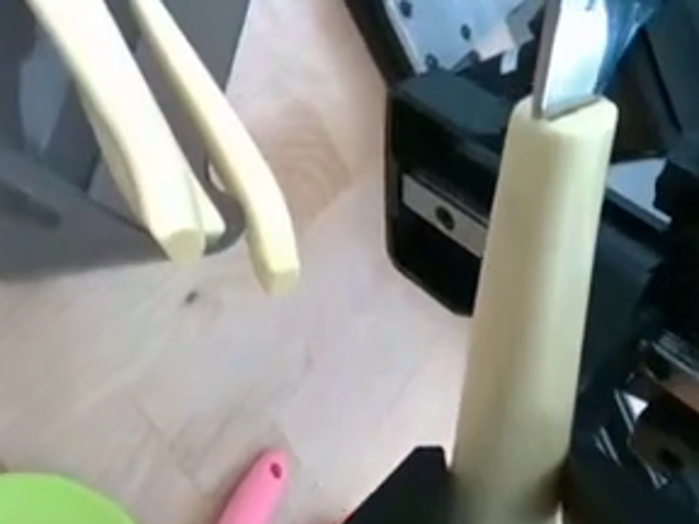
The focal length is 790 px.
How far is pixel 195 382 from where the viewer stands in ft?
0.953

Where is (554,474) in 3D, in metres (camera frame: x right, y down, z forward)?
(0.026, 0.027, 0.095)

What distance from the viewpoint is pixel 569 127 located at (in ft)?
0.278

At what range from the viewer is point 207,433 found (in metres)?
0.289

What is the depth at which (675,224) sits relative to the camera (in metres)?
0.142

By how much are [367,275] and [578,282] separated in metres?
0.292

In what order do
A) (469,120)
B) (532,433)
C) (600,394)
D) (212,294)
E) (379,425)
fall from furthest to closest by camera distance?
(379,425) → (212,294) → (469,120) → (600,394) → (532,433)

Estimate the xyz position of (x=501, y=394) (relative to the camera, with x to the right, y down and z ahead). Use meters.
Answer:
(0.018, 0.016, 0.091)

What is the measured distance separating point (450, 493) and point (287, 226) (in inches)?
5.41

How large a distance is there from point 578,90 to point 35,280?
0.686 feet

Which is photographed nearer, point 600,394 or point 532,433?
point 532,433

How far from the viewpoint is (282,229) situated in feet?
0.717

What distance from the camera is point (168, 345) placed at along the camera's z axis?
28.5cm

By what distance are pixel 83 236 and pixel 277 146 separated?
0.539 ft

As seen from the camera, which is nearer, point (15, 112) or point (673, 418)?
point (673, 418)

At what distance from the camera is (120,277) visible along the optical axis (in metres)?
0.278

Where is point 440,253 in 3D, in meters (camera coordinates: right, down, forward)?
(0.023, -0.002, 0.198)

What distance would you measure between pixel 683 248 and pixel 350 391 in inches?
9.11

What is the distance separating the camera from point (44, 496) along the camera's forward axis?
228 mm

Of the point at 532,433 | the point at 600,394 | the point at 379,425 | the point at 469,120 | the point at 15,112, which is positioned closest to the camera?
the point at 532,433

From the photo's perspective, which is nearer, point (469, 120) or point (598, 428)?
point (598, 428)

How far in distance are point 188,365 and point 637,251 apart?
0.191m

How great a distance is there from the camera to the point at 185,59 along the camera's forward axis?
239 mm
